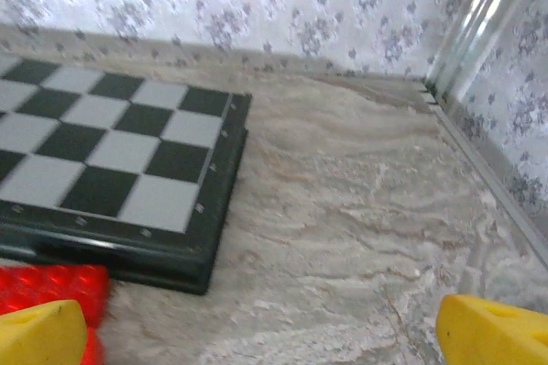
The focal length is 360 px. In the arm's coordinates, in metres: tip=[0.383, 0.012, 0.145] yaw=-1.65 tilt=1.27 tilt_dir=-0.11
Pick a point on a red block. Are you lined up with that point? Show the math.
Red block: at (41, 288)
Where the gripper would land if lowered straight down: below the picture
Gap right in the picture: about -0.114 m
Gap up in the picture: about 0.062 m
Picture right, in the arm's axes = (cos(yaw), sin(yaw)) = (cos(-1.65), sin(-1.65)) = (-0.079, -0.997)
Picture up, in the arm's axes = (-sin(yaw), cos(yaw)) = (0.997, -0.079)
Move = gap right * picture right + gap up * picture up = -0.114 * (-0.079, -0.997) + 0.062 * (0.997, -0.079) = (0.071, 0.109) m
Goal = tip + move = (0.383, 0.012) + (0.071, 0.109) = (0.454, 0.121) m
Length of the move = sqrt(0.071^2 + 0.109^2) = 0.130 m
Lined up (within 0.02 m)? 0.130 >= 0.02, so no
